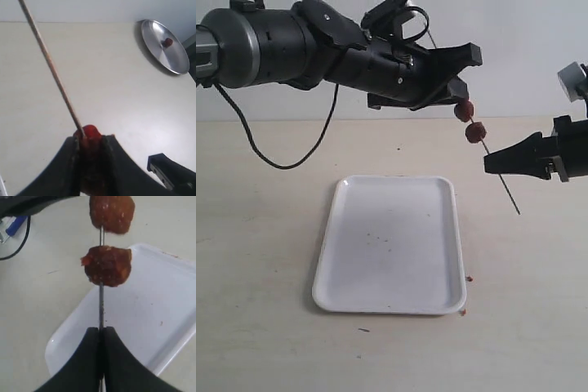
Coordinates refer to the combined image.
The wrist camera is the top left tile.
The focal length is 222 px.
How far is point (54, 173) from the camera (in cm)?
8.1
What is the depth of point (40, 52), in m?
0.393
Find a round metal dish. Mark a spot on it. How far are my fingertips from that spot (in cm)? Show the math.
Where the fingertips would meet: at (90, 152), depth ≈ 12.0 cm
Round metal dish: at (173, 58), depth ≈ 67.9 cm
Ahead = object depth − fingertip depth = 67.9 − 12.0 = 55.9 cm
Right of the fingertips ≈ 26.1 cm
Down from the fingertips ≈ -13.8 cm
Total distance = √(ahead² + right² + down²) = √(55.9² + 26.1² + (-13.8)²) = 63.2 cm
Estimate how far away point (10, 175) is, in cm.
27.3
